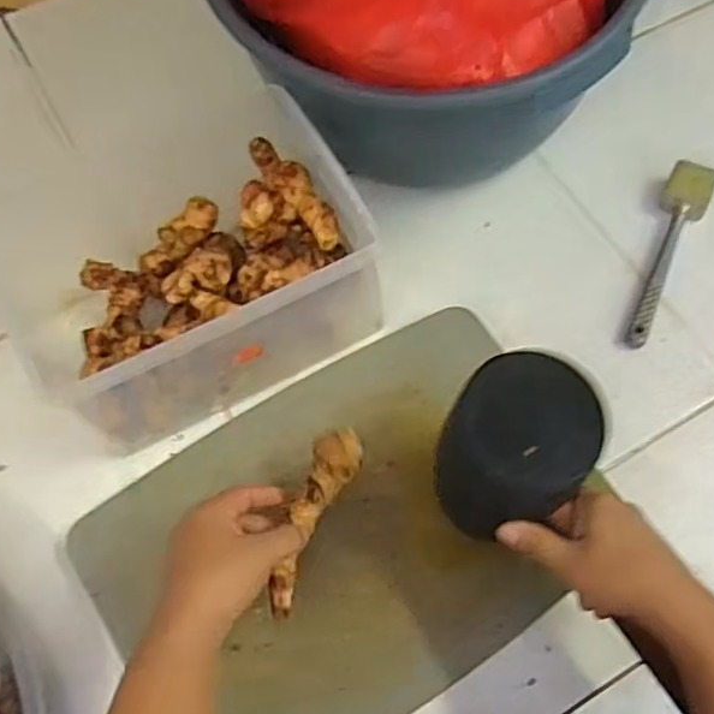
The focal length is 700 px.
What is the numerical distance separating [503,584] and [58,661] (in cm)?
33.9

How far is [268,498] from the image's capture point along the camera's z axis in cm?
54.0

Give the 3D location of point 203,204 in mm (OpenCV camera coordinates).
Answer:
(-132, -130, 686)

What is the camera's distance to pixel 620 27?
23.47 inches

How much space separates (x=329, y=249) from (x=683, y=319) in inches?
13.02

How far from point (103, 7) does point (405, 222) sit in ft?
1.85

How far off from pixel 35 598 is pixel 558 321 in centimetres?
49.8

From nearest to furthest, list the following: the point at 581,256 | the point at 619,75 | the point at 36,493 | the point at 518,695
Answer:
the point at 518,695 < the point at 36,493 < the point at 581,256 < the point at 619,75

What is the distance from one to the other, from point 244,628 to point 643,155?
0.61m

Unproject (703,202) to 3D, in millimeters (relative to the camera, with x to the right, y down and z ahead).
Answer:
(344, -151, 685)

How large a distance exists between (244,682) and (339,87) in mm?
491

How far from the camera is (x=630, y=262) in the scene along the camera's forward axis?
26.51 inches

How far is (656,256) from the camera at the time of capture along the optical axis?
0.67 m

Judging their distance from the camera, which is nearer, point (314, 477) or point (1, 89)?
point (314, 477)

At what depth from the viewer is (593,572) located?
0.42 meters

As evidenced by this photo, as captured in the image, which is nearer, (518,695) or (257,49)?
(518,695)

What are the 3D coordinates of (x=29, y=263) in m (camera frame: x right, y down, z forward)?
(-0.283, -0.075, 0.690)

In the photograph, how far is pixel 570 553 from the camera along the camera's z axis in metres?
0.43

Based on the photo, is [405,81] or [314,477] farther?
[405,81]

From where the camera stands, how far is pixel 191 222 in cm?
68.0

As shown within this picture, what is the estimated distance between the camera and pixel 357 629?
52.8cm

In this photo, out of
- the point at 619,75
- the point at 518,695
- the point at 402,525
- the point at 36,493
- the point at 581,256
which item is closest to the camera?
the point at 518,695

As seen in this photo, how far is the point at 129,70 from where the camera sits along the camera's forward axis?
2.971ft
